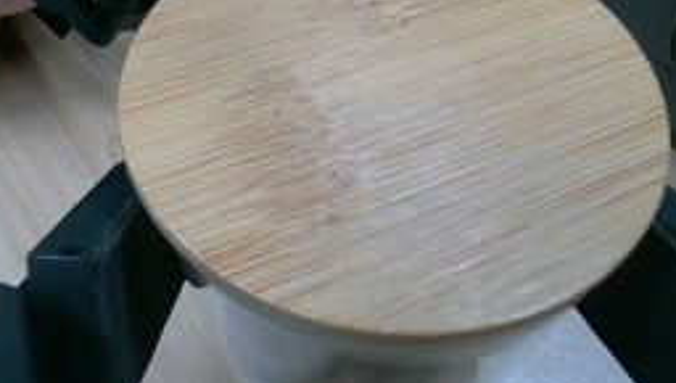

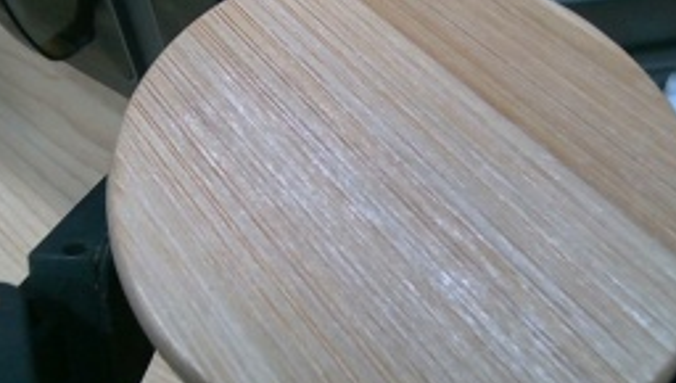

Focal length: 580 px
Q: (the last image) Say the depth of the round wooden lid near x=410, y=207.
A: 0.069 metres
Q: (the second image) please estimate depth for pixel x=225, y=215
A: 0.068 metres
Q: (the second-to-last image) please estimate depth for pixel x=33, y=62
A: 0.214 metres
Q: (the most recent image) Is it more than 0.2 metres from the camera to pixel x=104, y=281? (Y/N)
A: N
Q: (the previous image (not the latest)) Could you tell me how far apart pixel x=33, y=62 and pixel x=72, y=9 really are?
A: 0.077 metres
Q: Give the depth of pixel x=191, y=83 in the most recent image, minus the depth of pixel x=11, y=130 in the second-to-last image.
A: -0.117 metres
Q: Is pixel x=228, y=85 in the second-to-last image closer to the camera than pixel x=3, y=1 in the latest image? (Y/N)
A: Y
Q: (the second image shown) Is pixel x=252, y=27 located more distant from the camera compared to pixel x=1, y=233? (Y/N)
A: N
